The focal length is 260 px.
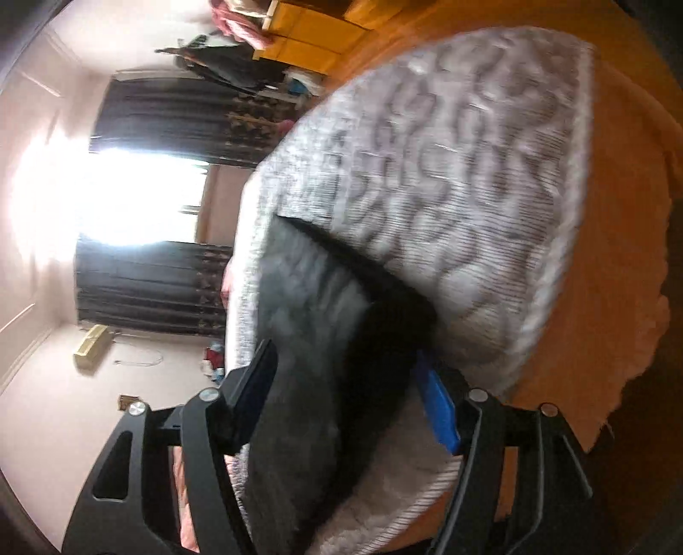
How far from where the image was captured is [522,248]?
0.245 ft

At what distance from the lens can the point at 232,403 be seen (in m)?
0.074

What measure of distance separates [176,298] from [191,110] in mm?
2449

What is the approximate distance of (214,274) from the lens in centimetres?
307.2

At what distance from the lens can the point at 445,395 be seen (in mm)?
76

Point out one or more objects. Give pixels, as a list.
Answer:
- pants (307, 342)

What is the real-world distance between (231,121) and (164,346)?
306.8 cm

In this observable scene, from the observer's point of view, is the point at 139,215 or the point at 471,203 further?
the point at 139,215

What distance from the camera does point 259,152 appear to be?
2.876m

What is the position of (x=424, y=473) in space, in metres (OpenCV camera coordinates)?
(0.039, 0.091, 0.096)

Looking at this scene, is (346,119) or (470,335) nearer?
(470,335)

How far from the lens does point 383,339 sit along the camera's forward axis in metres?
0.104

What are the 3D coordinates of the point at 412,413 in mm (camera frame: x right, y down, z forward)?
(34, 64, 113)

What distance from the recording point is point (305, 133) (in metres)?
0.288

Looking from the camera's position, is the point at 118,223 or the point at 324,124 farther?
the point at 118,223

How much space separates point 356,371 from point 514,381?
0.213 ft

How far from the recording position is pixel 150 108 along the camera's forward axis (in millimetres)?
2115

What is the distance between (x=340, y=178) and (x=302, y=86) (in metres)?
2.937
